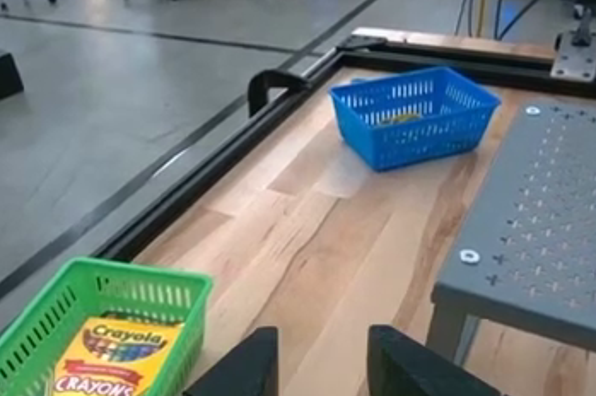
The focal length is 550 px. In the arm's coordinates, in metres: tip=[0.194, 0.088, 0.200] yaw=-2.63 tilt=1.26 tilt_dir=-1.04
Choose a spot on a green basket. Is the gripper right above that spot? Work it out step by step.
Green basket: pixel (74, 355)
Where the gripper would land: below the image
Offset right in the image ≈ -0.155 m
Offset up in the image ≈ 0.165 m
Image right, in the arm's axes = (cos(yaw), sin(yaw)) = (cos(-2.63), sin(-2.63)) = (-0.872, -0.490)
Image up, in the arm's axes = (-sin(yaw), cos(yaw)) = (0.490, -0.872)
Move = offset right × image right + offset up × image up = -0.155 × (-0.872, -0.490) + 0.165 × (0.490, -0.872) = (0.216, -0.068) m
Target = tip + move = (0.194, 0.088) + (0.216, -0.068) = (0.410, 0.020) m
Distance to move = √(0.216² + (-0.068)²) = 0.226 m
Lined up (within 0.02 m)? 0.226 ≥ 0.02, so no
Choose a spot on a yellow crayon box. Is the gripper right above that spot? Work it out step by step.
Yellow crayon box: pixel (103, 379)
Where the gripper would land: below the image
Offset right in the image ≈ -0.130 m
Offset up in the image ≈ 0.144 m
Image right, in the arm's axes = (cos(yaw), sin(yaw)) = (cos(-2.63), sin(-2.63)) = (-0.872, -0.490)
Image up, in the arm's axes = (-sin(yaw), cos(yaw)) = (0.490, -0.872)
Move = offset right × image right + offset up × image up = -0.130 × (-0.872, -0.490) + 0.144 × (0.490, -0.872) = (0.184, -0.062) m
Target = tip + move = (0.194, 0.088) + (0.184, -0.062) = (0.378, 0.026) m
Distance to move = √(0.184² + (-0.062)²) = 0.194 m
Lined up (within 0.02 m)? 0.194 ≥ 0.02, so no
